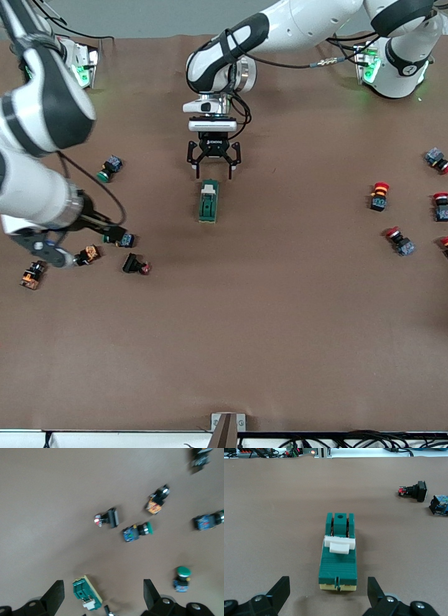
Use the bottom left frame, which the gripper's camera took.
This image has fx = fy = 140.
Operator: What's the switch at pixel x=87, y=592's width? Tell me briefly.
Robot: The real width of the switch at pixel x=87, y=592 is roughly 5.8 cm.
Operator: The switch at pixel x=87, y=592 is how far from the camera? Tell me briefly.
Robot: The estimated depth of the switch at pixel x=87, y=592 from the camera is 41.0 cm.
